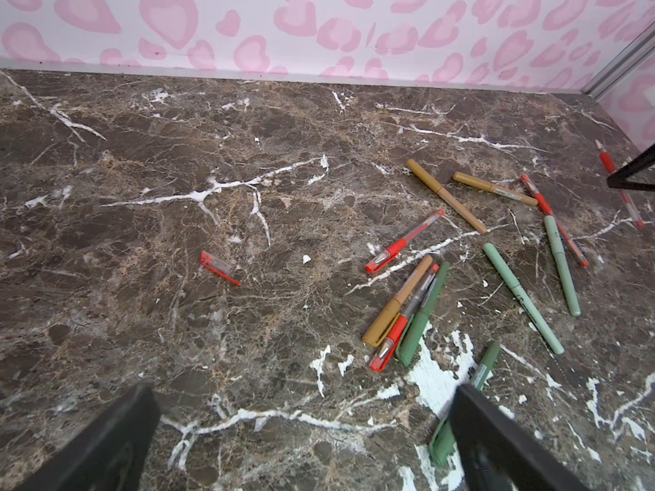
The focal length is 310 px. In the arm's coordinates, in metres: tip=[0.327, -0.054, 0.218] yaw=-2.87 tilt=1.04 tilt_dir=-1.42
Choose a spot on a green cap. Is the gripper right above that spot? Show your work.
Green cap: pixel (414, 329)
Where the gripper would land: (246, 422)
Gap right in the image ≈ 0.170 m
Gap up in the image ≈ 0.078 m
Image right, in the arm's axes = (cos(yaw), sin(yaw)) = (cos(-2.87), sin(-2.87)) = (-0.963, -0.268)
Image up, in the arm's axes = (-sin(yaw), cos(yaw)) = (0.268, -0.963)
Move = gap right × image right + gap up × image up = 0.170 × (-0.963, -0.268) + 0.078 × (0.268, -0.963) = (-0.143, -0.121) m
New position = tip + move = (0.327, -0.054) + (-0.143, -0.121) = (0.184, -0.175) m
Distance to move = √((-0.143)² + (-0.121)²) = 0.187 m
Lined up (within 0.02 m)? 0.187 ≥ 0.02, so no
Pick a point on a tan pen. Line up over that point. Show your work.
Tan pen: pixel (411, 164)
Where the gripper would land: (246, 422)
Gap right in the image ≈ 0.212 m
Gap up in the image ≈ 0.298 m
Image right, in the arm's axes = (cos(yaw), sin(yaw)) = (cos(-2.87), sin(-2.87)) = (-0.963, -0.268)
Image up, in the arm's axes = (-sin(yaw), cos(yaw)) = (0.268, -0.963)
Move = gap right × image right + gap up × image up = 0.212 × (-0.963, -0.268) + 0.298 × (0.268, -0.963) = (-0.124, -0.344) m
New position = tip + move = (0.327, -0.054) + (-0.124, -0.344) = (0.203, -0.398) m
Distance to move = √((-0.124)² + (-0.344)²) = 0.366 m
Lined up before the move (within 0.02 m)? 0.366 ≥ 0.02, so no
